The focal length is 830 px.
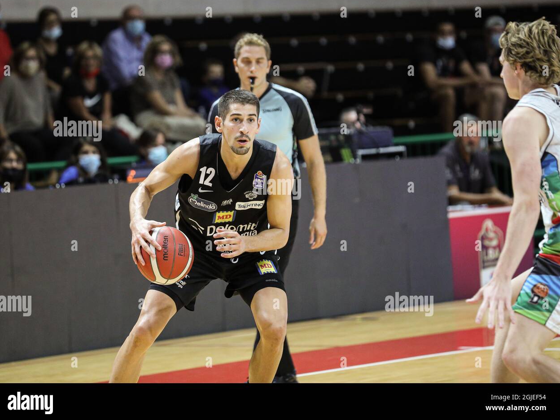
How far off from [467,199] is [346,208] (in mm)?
1831

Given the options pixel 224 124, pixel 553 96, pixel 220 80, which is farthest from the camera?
pixel 220 80

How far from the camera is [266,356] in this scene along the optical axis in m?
4.59

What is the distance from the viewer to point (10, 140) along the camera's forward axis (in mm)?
9292

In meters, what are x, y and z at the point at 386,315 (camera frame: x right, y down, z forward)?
(1.11, 1.10, 8.65)

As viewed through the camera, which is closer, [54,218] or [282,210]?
[282,210]

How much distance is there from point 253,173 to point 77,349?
11.3 ft

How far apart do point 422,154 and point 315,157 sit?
5.11m

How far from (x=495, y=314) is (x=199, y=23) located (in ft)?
31.8

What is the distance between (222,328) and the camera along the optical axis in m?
8.09

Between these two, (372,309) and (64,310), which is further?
(372,309)

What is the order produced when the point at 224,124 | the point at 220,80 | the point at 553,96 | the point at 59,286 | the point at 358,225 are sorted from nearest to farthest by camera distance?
the point at 553,96
the point at 224,124
the point at 59,286
the point at 358,225
the point at 220,80

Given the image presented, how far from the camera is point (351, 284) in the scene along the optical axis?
8739 millimetres

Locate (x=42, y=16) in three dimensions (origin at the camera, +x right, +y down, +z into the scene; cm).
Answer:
(-298, -242, 1038)

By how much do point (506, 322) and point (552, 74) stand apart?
1160 mm

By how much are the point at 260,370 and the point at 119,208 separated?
3.35 metres

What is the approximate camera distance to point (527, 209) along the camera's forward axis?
3.44 m

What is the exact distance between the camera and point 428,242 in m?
9.14

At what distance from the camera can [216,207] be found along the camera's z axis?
15.3ft

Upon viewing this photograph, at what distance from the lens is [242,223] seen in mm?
4745

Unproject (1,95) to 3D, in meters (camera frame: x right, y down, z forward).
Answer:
(-3.23, -1.32, 9.61)

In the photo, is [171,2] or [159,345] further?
[171,2]

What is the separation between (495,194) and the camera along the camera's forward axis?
9.77m
